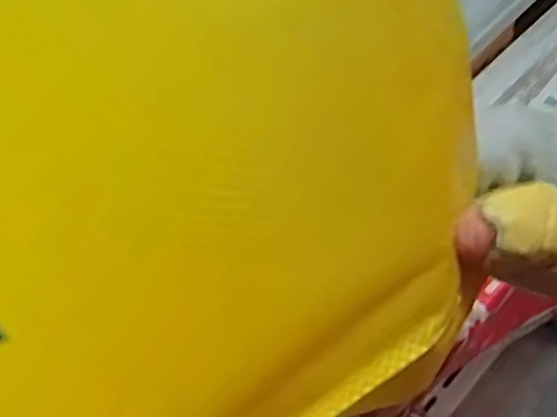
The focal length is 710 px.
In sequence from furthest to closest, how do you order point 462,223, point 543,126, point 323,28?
point 323,28, point 543,126, point 462,223

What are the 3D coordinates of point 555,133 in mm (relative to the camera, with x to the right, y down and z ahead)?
(101, -28, 252)

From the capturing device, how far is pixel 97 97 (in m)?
0.530

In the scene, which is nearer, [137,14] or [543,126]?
[543,126]

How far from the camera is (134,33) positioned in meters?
0.506

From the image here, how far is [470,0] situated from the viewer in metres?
0.649

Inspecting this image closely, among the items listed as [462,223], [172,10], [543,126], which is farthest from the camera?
[172,10]

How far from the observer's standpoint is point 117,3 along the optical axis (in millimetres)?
501

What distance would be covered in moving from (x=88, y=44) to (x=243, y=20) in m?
0.124

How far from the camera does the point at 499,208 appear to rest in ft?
0.766

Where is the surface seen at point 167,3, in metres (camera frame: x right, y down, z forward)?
(-0.074, -0.137, 0.486)

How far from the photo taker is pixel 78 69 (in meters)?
0.525

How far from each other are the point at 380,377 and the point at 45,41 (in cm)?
39.3

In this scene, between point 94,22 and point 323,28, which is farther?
point 94,22

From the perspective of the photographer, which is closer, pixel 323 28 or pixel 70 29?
pixel 323 28

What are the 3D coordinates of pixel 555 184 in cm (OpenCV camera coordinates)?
(9.8, -0.9, 24.5)

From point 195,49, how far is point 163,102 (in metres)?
0.049

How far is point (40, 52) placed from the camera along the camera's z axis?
52.6 centimetres

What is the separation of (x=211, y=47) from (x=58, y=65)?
0.120 meters

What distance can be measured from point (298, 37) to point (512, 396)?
0.994 m

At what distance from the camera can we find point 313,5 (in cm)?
42.4

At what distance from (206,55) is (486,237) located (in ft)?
1.015

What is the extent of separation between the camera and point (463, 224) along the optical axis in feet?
0.748
